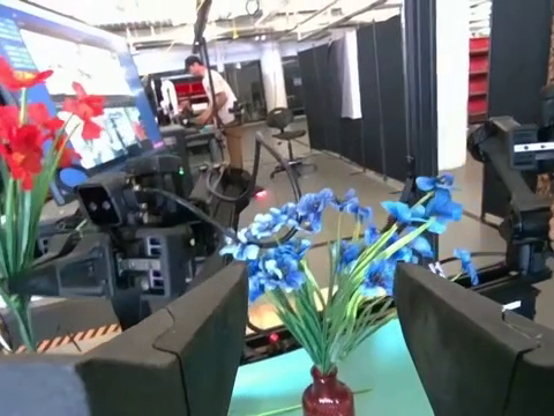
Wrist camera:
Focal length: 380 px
Prompt: Please tell me the depth of the spot at pixel (174,213) as seen from the camera. I need it in centimeters.
Response: Estimated at 43.1 centimetres.

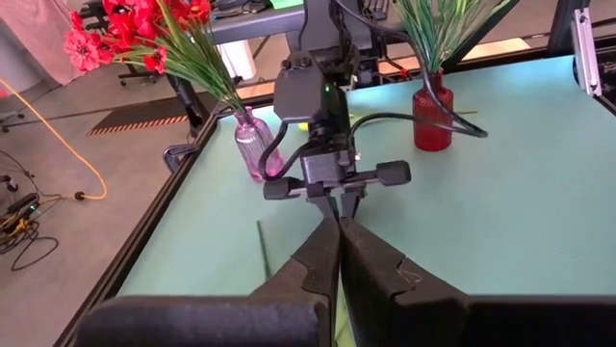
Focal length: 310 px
Prompt: Please tell me the depth of the spot at pixel (312,124) as seen from the camera. I need it in centimeters.
Response: Estimated at 38.0 centimetres.

